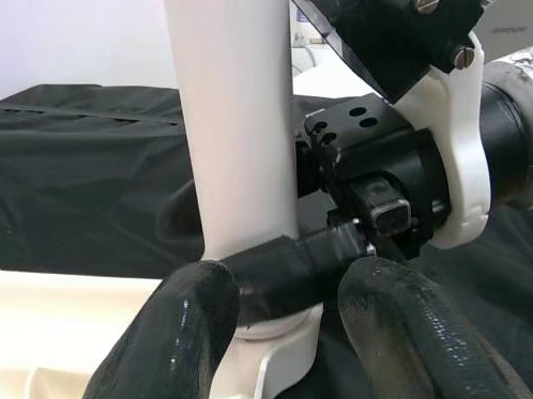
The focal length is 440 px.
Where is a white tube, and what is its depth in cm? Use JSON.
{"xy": [229, 43], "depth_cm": 12.5}
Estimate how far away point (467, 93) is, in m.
0.128
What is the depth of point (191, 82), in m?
0.135
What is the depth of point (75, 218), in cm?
30.5
